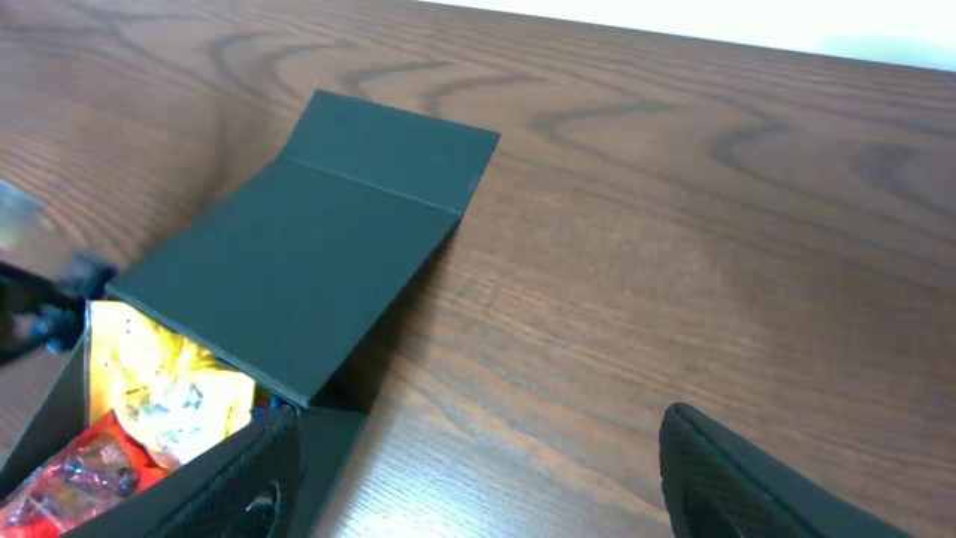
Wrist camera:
Query: how far left-right is the lid at (274, 283) relative to the hand
(a) 14.5 centimeters to the right
(b) 14.5 centimeters to the left
Result: b
